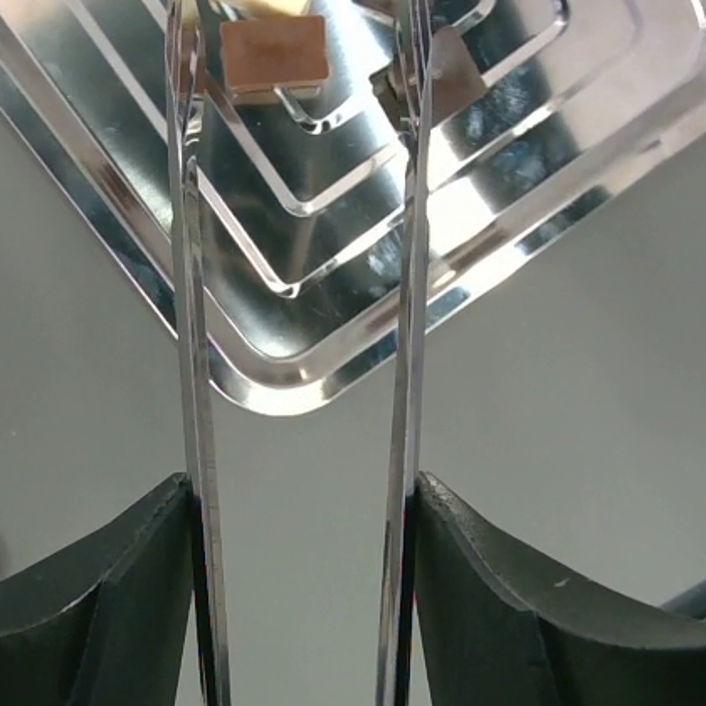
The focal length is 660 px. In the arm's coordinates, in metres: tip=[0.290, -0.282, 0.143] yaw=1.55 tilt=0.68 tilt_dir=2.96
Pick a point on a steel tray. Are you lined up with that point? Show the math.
Steel tray: pixel (604, 84)
Spot straight below the gripper: (269, 394)
Gap right in the image ~ 0.134 m
Gap up in the image ~ 0.120 m
Image right, in the arm's axes = (cos(yaw), sin(yaw)) = (cos(1.55), sin(1.55)) = (0.021, 1.000)
Image up, in the arm's axes = (-sin(yaw), cos(yaw)) = (-1.000, 0.021)
Move = gap right * image right + gap up * image up = 0.134 * (0.021, 1.000) + 0.120 * (-1.000, 0.021) = (-0.117, 0.137) m
Target = tip + move = (0.290, -0.282) + (-0.117, 0.137) = (0.173, -0.145) m
Distance to move = sqrt((-0.117)**2 + 0.137**2) = 0.180 m
Lined up (within 0.02 m)? 0.180 >= 0.02, so no
